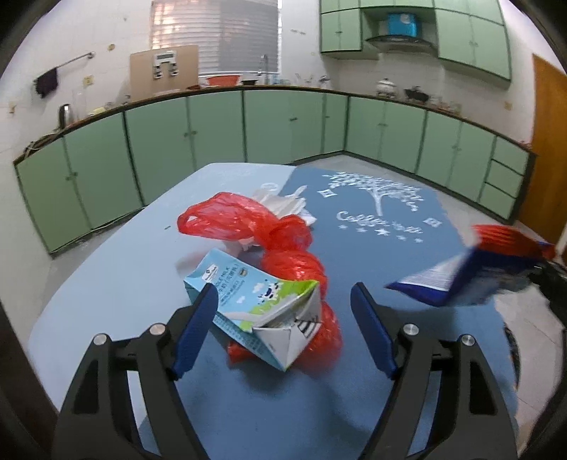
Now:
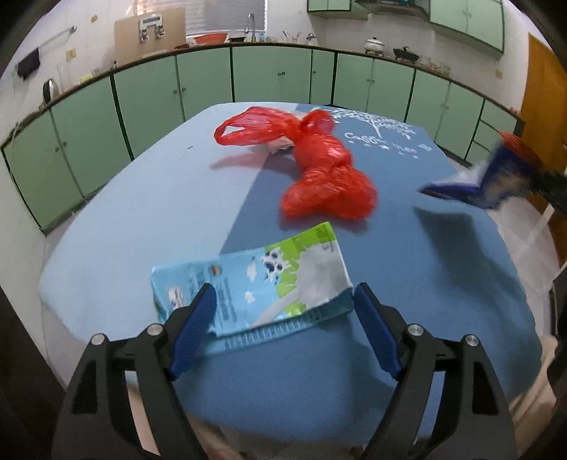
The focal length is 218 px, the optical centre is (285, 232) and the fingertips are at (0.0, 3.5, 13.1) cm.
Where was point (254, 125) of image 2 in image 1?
[220, 220]
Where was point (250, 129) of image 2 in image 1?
[215, 224]
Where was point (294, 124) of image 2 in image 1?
[265, 226]
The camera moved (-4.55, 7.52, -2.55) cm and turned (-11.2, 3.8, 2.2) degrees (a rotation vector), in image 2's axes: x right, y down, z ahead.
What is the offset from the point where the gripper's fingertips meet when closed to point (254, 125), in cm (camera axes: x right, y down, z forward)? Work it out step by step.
In image 1: (220, 220)
Lens distortion: too large to triangulate
Estimated depth ≈ 21.3 cm
Right of the camera ≈ -3.3 cm
Down from the camera ≈ -11.5 cm
From the fingertips = (right, down, depth) - fingertips = (-3.3, -11.5, 21.3) - (0.0, 3.5, 13.1) = (-3.3, -15.0, 8.2) cm
Is that point where the fingertips would close? no
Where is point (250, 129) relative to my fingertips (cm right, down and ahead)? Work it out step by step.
In image 1: (215, 224)
Lens distortion: too large to triangulate
Estimated depth ≈ 21.5 cm
Right of the camera ≈ -3.8 cm
Down from the camera ≈ -11.1 cm
From the fingertips = (right, down, depth) - fingertips = (-3.8, -11.1, 21.5) - (0.0, 3.5, 13.1) = (-3.8, -14.6, 8.4) cm
Is that point where the fingertips would close? no
